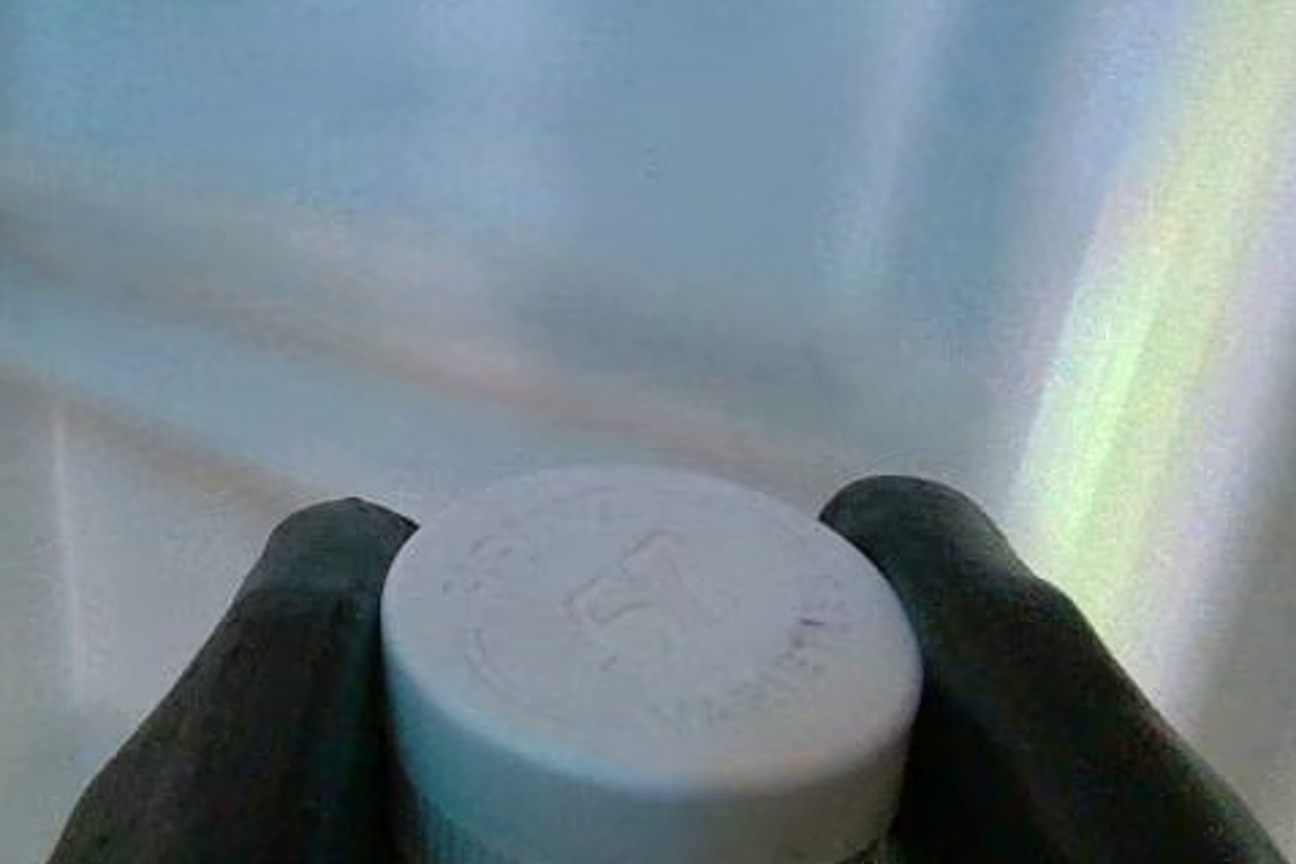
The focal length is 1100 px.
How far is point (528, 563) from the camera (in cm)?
7.9
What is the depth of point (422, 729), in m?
0.068
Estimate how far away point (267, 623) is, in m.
0.071
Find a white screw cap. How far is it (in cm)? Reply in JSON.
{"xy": [656, 675], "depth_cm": 6.9}
